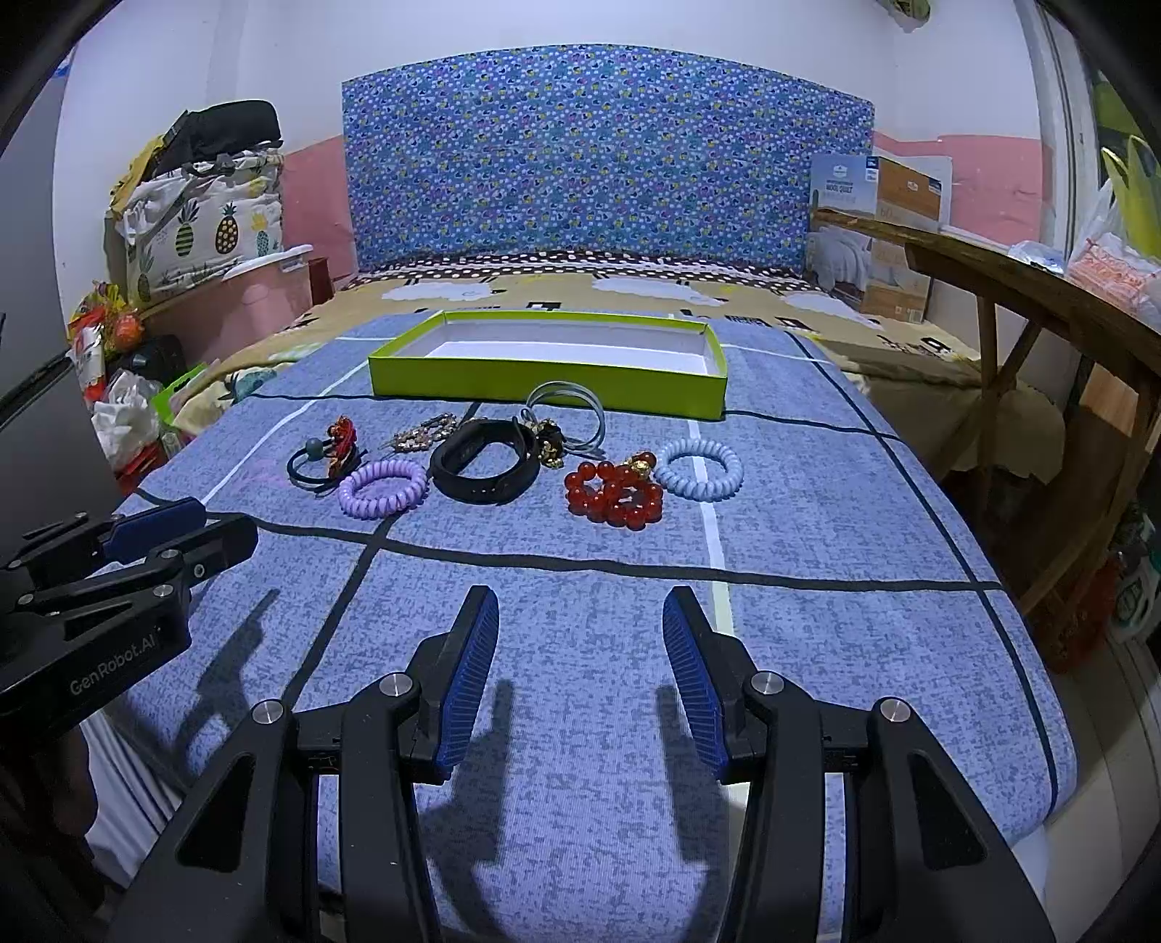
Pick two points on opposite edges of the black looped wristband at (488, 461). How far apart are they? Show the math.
True size ≈ 5.8 cm
Endpoints: (430, 463), (538, 461)
Apparent size = √((538 − 430)² + (463 − 461)²) = 108 px
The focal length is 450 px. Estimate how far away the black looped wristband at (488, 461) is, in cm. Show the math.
Distance from the camera = focal length × true size ÷ apparent size = 450 × 5.8 ÷ 108 = 24.2 cm
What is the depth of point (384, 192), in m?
1.241
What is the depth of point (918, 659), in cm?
13.7
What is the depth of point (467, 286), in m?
1.059
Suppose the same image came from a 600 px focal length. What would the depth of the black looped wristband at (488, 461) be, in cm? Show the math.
Distance from the camera = focal length × true size ÷ apparent size = 600 × 5.8 ÷ 108 = 32.2 cm
